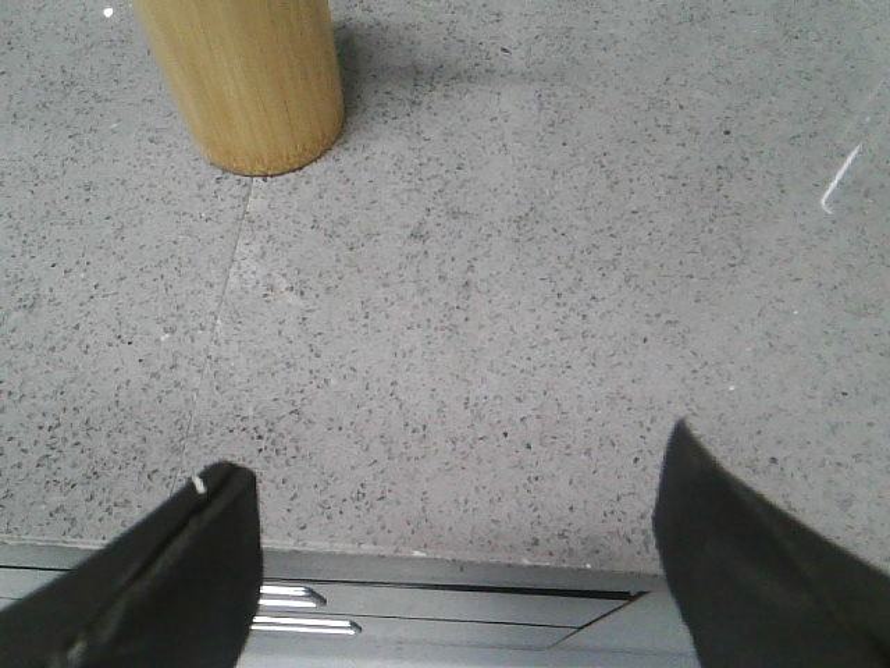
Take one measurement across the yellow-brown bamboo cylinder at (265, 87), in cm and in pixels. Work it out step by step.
Actual size ≈ 7.7 cm
Edges: (168, 87), (340, 87)
Apparent size = 340 − 168 = 172 px
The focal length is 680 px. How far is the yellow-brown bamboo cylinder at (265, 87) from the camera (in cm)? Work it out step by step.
Distance = focal length × actual size / apparent size = 680 × 7.7 / 172 = 30.4 cm
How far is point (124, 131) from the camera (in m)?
0.36
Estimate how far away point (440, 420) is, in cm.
27.7
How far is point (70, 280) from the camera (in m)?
0.31
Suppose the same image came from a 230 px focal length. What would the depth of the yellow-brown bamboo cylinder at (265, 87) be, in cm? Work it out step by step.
Distance = focal length × actual size / apparent size = 230 × 7.7 / 172 = 10.3 cm
